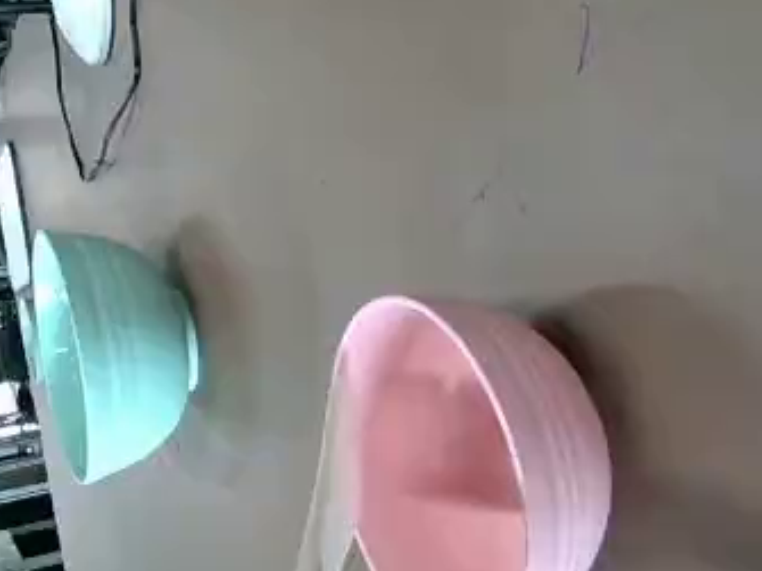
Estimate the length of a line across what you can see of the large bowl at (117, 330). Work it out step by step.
True size: about 16.6 cm
Edges: (105, 239), (130, 465)
Apparent size = sqrt((130 - 105)^2 + (465 - 239)^2) = 227 px
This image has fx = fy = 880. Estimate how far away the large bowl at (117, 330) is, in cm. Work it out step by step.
Distance from the camera = focal length * true size / apparent size = 880 * 16.6 / 227 = 64.4 cm
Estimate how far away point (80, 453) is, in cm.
72.1
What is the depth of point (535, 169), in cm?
29.7
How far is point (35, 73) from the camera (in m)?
1.150
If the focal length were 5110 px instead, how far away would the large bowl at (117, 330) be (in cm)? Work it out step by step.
Distance from the camera = focal length * true size / apparent size = 5110 * 16.6 / 227 = 373.7 cm
